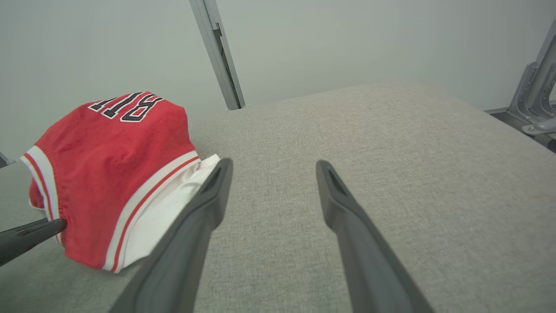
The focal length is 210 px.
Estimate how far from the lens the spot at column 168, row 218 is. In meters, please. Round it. 0.20m
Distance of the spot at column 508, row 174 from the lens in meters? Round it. 0.20m
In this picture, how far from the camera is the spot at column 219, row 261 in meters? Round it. 0.18m
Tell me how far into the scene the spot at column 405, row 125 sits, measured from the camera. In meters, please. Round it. 0.28m
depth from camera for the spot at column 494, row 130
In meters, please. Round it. 0.26m
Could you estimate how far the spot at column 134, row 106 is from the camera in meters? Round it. 0.24m
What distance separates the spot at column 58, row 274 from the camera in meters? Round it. 0.19m
